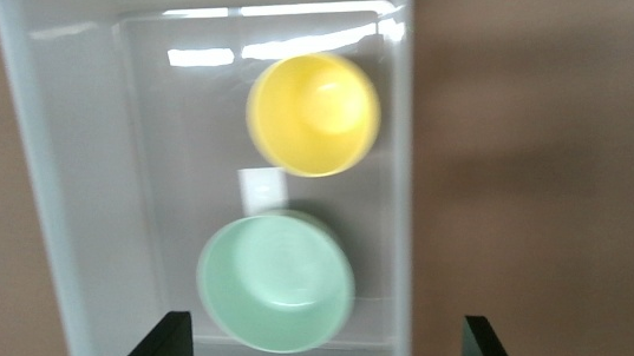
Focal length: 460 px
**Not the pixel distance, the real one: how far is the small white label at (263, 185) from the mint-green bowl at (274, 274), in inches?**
Roughly 3.2 in

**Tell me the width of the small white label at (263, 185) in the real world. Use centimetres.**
Roughly 3.9 cm

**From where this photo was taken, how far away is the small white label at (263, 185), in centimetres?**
Roughly 38.6 cm

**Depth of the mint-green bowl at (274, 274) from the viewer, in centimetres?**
Roughly 40.3 cm

